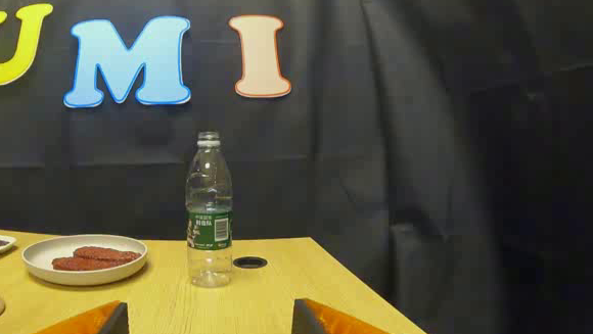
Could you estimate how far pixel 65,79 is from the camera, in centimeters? 75.2 centimeters
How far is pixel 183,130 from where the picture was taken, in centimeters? 85.6 centimeters
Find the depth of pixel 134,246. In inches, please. 20.0 inches
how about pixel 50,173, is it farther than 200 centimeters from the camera No
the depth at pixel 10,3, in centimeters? 68.0 centimeters
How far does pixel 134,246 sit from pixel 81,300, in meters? 0.203 meters
